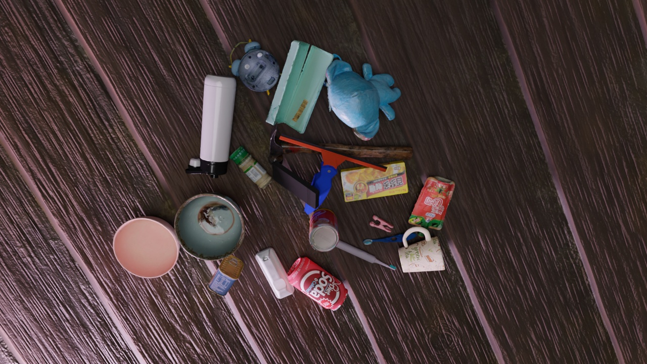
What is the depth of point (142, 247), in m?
1.065
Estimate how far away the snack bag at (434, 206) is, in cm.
111.1
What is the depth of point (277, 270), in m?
1.141
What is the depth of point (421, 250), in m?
1.070
